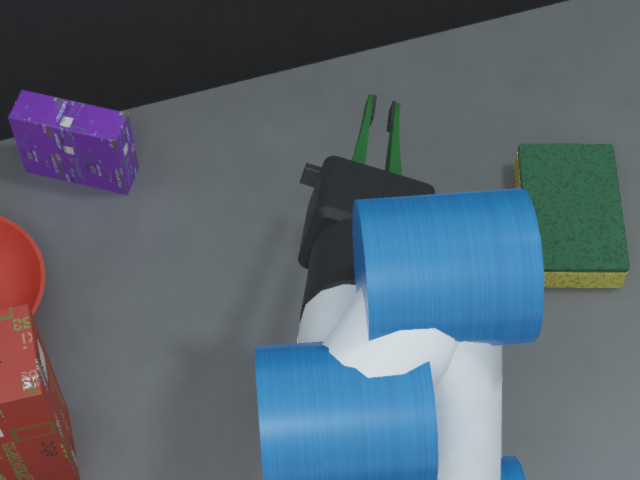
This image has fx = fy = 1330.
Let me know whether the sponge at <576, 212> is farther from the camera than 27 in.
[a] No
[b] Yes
b
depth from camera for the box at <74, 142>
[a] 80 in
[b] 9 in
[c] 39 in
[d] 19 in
c
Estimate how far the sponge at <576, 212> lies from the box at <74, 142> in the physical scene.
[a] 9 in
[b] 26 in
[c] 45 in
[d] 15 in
d
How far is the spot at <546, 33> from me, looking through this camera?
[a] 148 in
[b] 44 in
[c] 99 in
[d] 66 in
b
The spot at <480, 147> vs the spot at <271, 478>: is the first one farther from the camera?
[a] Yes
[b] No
a
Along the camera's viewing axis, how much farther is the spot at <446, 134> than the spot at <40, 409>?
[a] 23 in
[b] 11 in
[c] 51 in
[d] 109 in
b
